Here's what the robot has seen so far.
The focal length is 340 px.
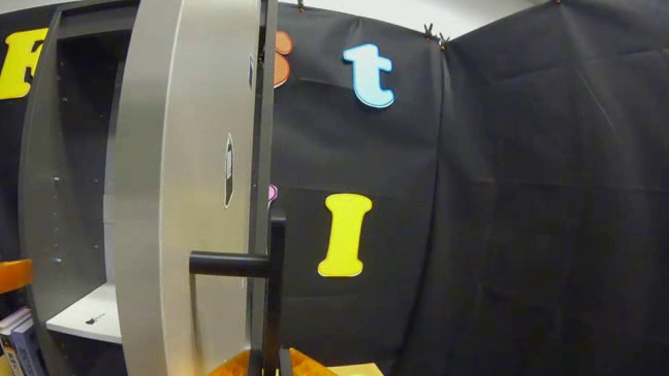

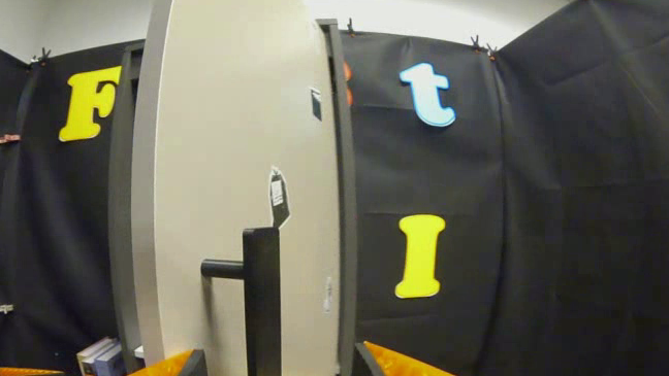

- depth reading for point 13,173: 0.785 m.
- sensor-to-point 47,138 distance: 0.862 m.
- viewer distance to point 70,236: 0.838 m.
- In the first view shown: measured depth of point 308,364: 0.115 m.
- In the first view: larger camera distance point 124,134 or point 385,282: Point 385,282.
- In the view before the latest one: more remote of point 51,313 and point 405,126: Point 405,126.
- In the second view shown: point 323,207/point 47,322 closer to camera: Point 323,207.
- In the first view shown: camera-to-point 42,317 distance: 0.348 m.
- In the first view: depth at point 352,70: 1.114 m.
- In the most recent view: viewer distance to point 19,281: 0.747 m.
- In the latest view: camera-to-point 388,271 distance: 1.056 m.
